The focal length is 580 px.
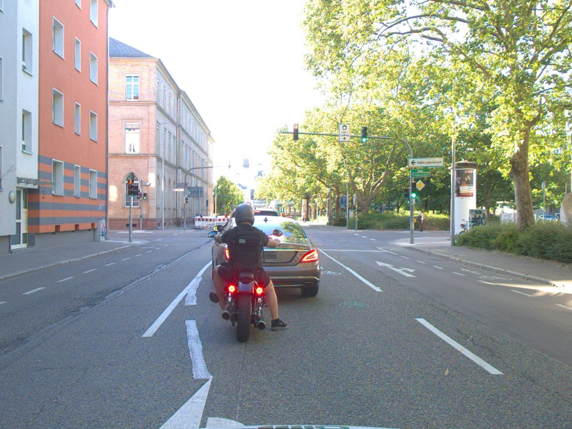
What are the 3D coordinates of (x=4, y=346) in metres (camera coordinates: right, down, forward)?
(-3.37, 1.50, 6.83)

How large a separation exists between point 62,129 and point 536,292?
19584 mm

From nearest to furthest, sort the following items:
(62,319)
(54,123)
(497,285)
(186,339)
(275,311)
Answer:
(186,339) → (275,311) → (62,319) → (497,285) → (54,123)

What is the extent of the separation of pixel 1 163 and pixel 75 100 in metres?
7.93

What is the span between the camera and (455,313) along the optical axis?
915 centimetres

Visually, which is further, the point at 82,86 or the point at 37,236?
the point at 82,86

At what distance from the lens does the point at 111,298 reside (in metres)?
10.7

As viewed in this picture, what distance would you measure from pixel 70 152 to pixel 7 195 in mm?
6613

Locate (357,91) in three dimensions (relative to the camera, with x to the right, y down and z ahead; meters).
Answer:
(2.94, -4.81, 23.73)

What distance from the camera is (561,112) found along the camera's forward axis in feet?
84.8

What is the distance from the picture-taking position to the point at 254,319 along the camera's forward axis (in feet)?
23.0

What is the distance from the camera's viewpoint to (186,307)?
373 inches

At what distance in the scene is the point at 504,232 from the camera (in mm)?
21579

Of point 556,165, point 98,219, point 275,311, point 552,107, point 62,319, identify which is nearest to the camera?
point 275,311

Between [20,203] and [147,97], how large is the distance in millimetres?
28487

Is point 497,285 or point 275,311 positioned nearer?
point 275,311

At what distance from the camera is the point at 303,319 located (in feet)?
27.2

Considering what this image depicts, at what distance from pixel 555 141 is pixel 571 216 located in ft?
17.2

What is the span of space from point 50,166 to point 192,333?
17.7 meters

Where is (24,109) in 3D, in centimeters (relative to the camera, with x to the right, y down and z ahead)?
(-929, -356, 2030)

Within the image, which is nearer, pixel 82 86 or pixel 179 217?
pixel 82 86

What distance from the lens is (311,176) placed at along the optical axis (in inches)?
2859

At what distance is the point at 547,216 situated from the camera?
752 inches
